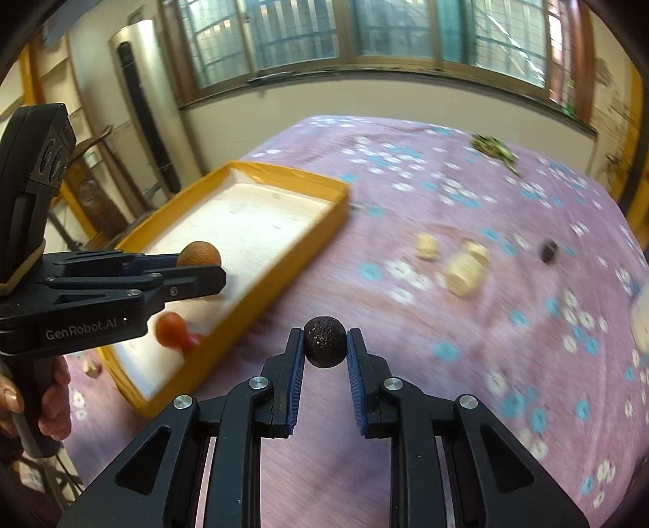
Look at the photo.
How far off is the yellow tray at (284, 284) from the dark wrinkled round fruit at (325, 342)? A rough figure will do. -> They're about 13 centimetres apart.
By what amount is the yellow tray at (284, 284) deeper than the dark wrinkled round fruit at (325, 342)? A rough figure will do. -> About 12 centimetres further away.
Distance from point (361, 362) to point (109, 291)? A rough figure will do. -> Just about 11 centimetres.
How far is it from point (395, 229) over to point (289, 65)? A rough figure will do. -> I'd say 149 centimetres.
Need depth of point (361, 362) from the camera. A rough figure will do. -> Point (361, 362) sits about 9 centimetres away.
Depth estimate for point (508, 423), please. A rough figure will do. -> The depth is 12 centimetres.
camera to point (109, 291) distance pls
A rough figure will do. -> It's about 8 centimetres away.
